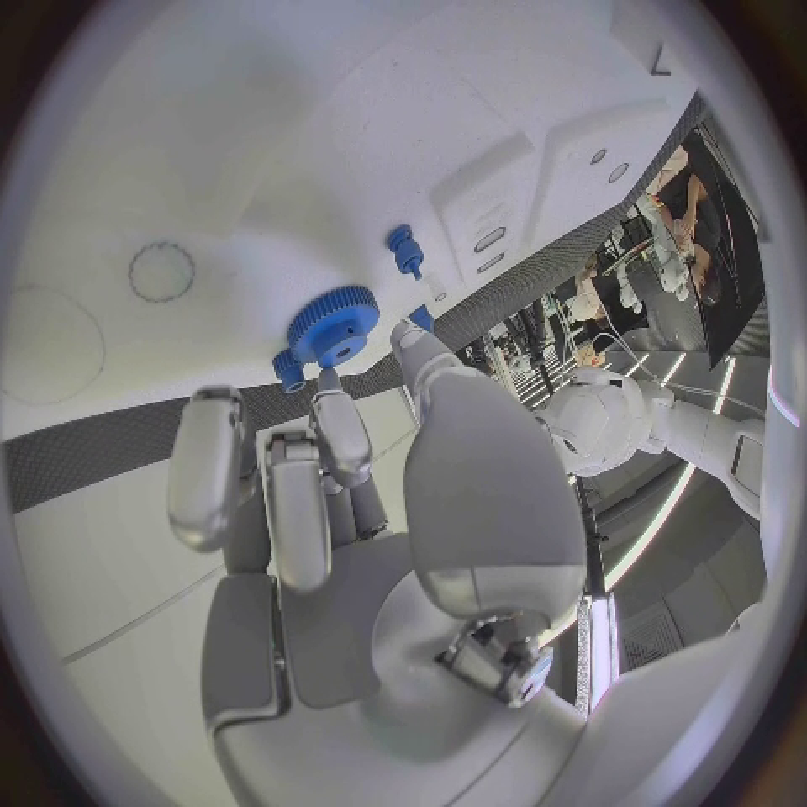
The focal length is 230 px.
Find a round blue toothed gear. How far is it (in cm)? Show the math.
Position in the image: (335, 327)
Endpoints: (294, 354), (374, 300)
Span in pixels = √((374 − 294)² + (354 − 300)²) = 97 px
Actual span ≈ 5.4 cm
Depth = focal length × actual span / span in pixels = 230 × 5.4 / 97 = 12.8 cm
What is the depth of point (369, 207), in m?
0.076
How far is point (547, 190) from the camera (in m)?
0.100
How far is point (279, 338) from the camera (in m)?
0.125
